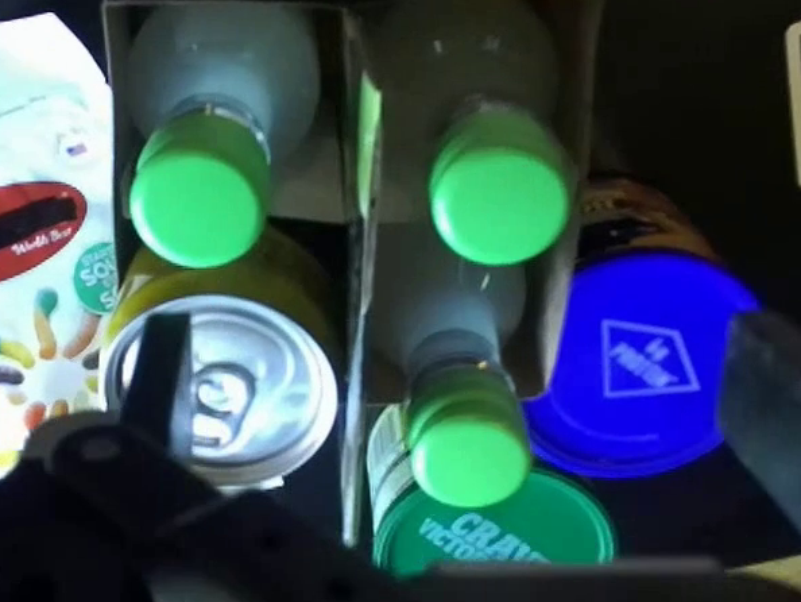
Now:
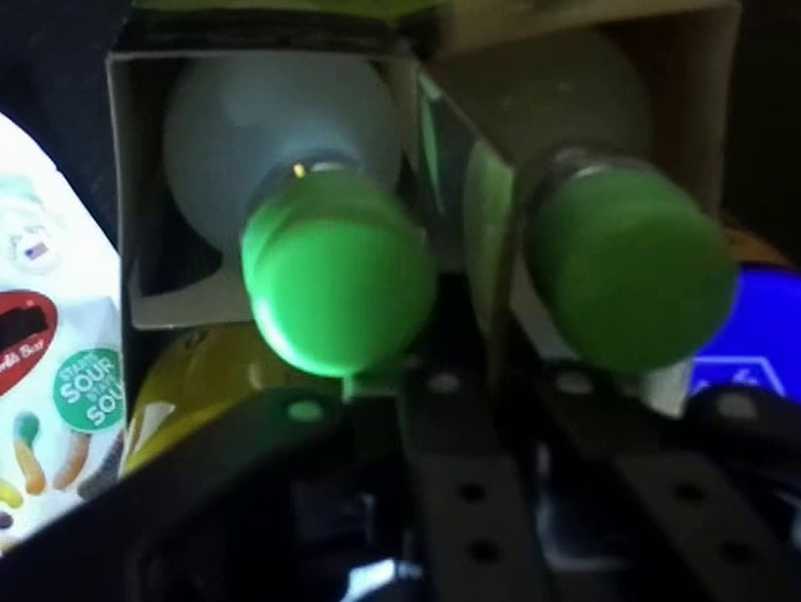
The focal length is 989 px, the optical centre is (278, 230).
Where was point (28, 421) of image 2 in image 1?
[49, 296]
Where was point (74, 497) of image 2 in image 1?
[79, 366]
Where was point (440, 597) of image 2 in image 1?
on the gripper
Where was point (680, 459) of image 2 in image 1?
on the gripper
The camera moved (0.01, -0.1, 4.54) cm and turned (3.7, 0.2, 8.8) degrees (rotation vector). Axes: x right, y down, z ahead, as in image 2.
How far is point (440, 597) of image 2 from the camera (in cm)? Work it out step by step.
Match in image 1: it moves with the camera, so can't triangulate
Depth ≈ 8.1 cm
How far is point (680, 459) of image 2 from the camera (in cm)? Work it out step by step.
Match in image 1: it moves with the camera, so can't triangulate
Depth ≈ 10.3 cm
